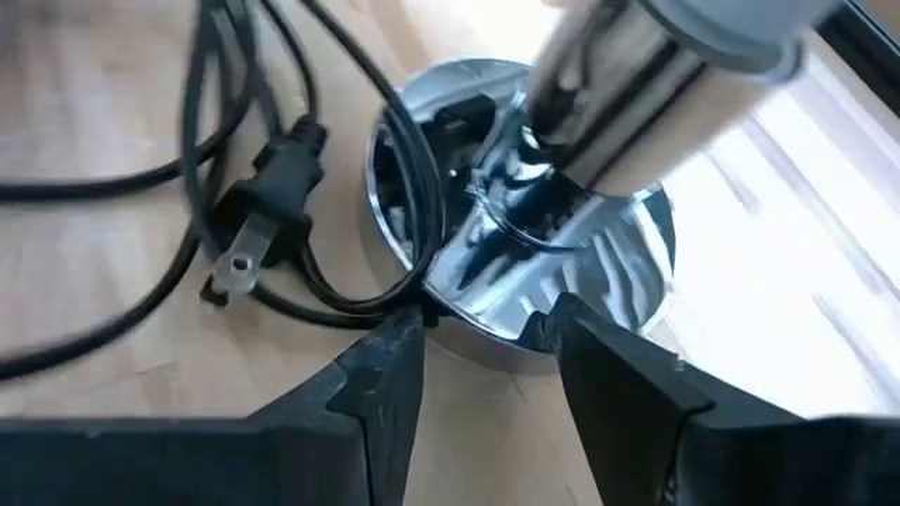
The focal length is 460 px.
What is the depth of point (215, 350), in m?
0.101
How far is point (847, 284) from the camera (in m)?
0.174
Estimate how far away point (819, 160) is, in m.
0.210
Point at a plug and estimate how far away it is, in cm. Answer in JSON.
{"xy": [260, 224], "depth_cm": 10.6}
